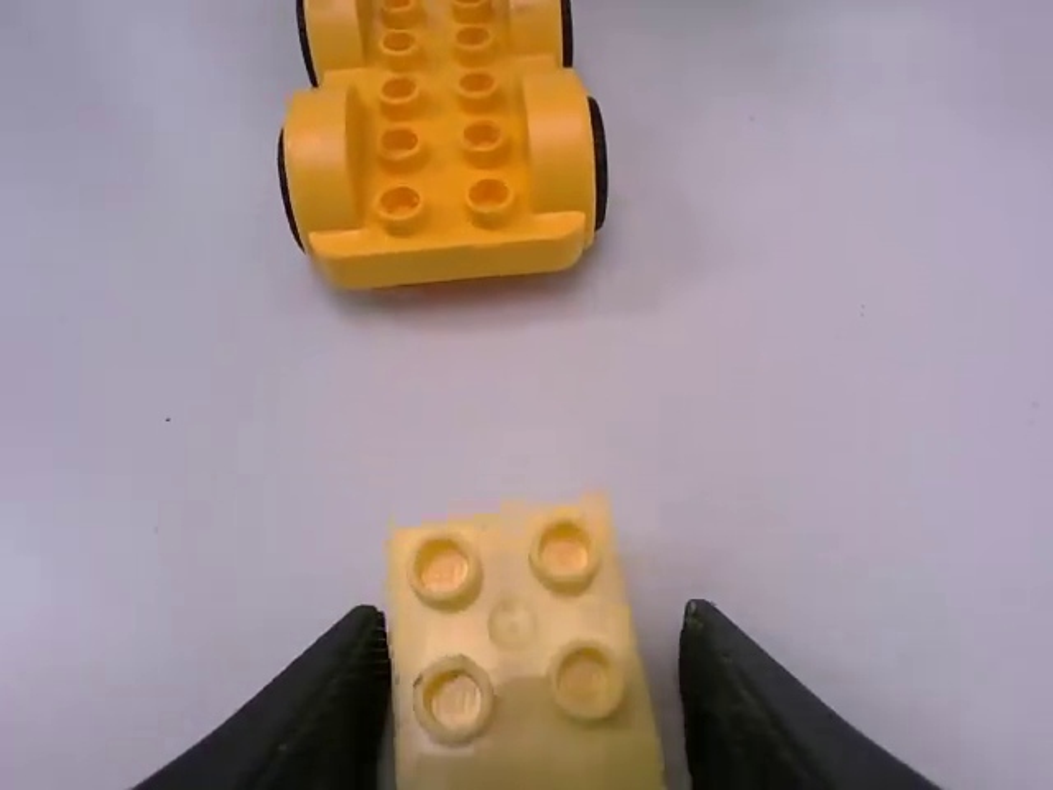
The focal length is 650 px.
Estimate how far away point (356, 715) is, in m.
0.08
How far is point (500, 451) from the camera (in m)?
0.12
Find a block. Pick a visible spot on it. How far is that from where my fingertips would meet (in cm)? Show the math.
Where the fingertips would meet: pixel (533, 639), depth ~ 9.5 cm
Block: pixel (520, 692), depth ~ 8.0 cm
Forward = object depth - fingertip depth = 8.0 - 9.5 = -1.5 cm
Right of the fingertips ~ -0.2 cm
Down from the fingertips ~ 0.1 cm
Distance = sqrt(forward**2 + right**2 + down**2) = sqrt((-1.5)**2 + (-0.2)**2 + 0.1**2) = 1.5 cm
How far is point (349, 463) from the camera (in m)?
0.12
